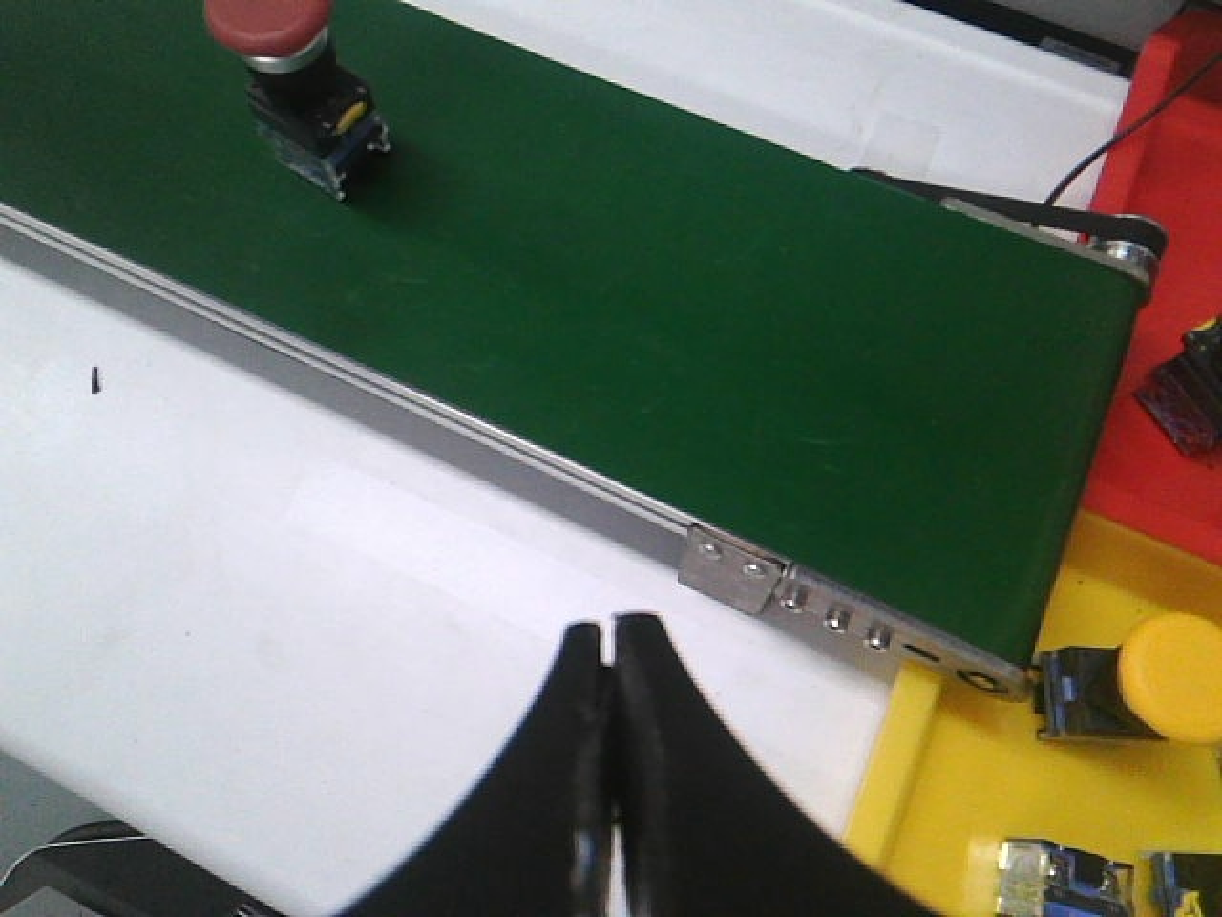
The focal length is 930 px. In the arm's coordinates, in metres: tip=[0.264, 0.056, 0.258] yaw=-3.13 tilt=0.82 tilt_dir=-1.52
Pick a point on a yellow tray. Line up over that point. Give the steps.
Yellow tray: at (955, 805)
Going straight down, the gripper lands at: (647, 814)
Gap right in the picture: about 0.107 m
Gap up in the picture: about 0.007 m
Picture right, in the arm's axes = (cos(yaw), sin(yaw)) = (cos(-3.13), sin(-3.13)) = (-1.000, -0.012)
Picture up, in the arm's axes = (-sin(yaw), cos(yaw)) = (0.012, -1.000)
Move = gap right * picture right + gap up * picture up = 0.107 * (-1.000, -0.012) + 0.007 * (0.012, -1.000) = (-0.107, -0.008) m
New position = tip + move = (0.264, 0.056) + (-0.107, -0.008) = (0.157, 0.048) m
Length of the move = sqrt((-0.107)^2 + (-0.008)^2) = 0.107 m
Lined up before the move (within 0.02 m)? 0.107 >= 0.02, so no
